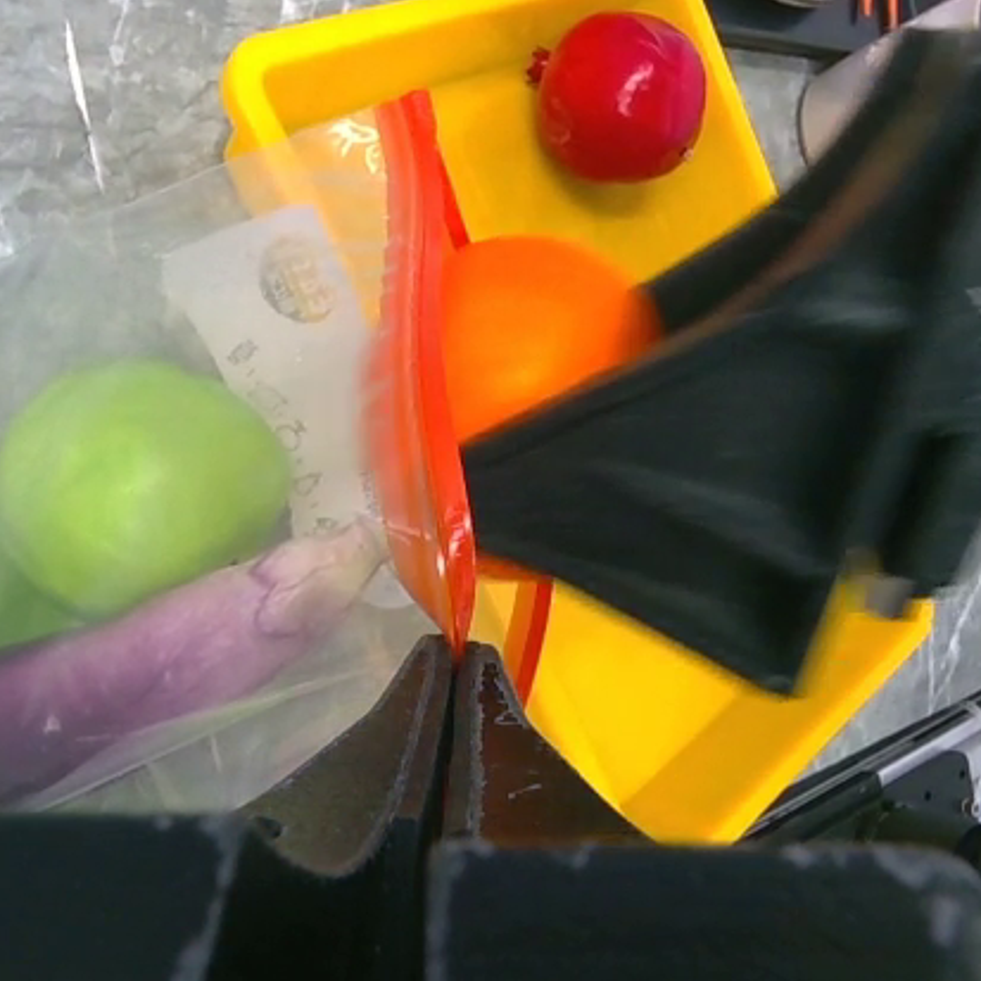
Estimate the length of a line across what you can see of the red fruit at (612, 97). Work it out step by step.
Physical span ≈ 7.6 cm
Edge pixels: (538, 97), (706, 97)
Apparent span = 706 - 538 = 168 px
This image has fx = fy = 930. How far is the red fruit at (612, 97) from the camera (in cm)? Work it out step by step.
Distance from the camera = focal length * physical span / apparent span = 930 * 7.6 / 168 = 42.1 cm
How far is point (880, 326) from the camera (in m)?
0.132
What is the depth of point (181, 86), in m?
0.362
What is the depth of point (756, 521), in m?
0.156
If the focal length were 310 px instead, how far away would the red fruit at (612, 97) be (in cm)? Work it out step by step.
Distance from the camera = focal length * physical span / apparent span = 310 * 7.6 / 168 = 14.0 cm
